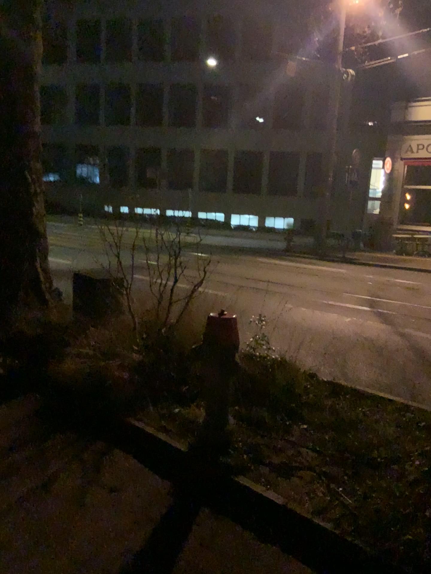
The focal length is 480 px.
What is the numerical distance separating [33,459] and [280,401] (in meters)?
1.61

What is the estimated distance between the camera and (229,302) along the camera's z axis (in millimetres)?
4125

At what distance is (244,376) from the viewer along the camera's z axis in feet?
11.5

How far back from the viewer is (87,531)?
2.16 m

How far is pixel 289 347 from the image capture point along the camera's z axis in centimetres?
380

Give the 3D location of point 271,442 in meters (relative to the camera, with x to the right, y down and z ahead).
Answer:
(0.34, 0.95, 2.82)

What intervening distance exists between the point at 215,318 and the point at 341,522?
118 centimetres

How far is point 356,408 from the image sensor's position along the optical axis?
3.20 m

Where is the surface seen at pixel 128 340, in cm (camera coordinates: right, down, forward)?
(-71, 50, 394)

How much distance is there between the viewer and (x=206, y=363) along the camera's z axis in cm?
277

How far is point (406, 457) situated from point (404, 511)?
319 millimetres

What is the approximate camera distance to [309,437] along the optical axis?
2873 millimetres

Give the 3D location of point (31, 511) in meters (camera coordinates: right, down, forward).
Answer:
(-0.88, 1.10, 2.29)

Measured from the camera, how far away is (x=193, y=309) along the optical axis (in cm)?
405

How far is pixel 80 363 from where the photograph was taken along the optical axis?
3586 mm
